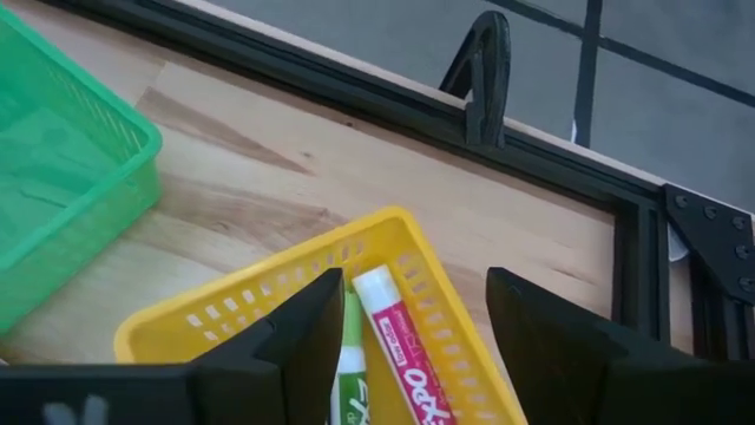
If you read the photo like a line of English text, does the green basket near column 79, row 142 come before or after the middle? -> before
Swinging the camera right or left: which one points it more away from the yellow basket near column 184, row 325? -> right
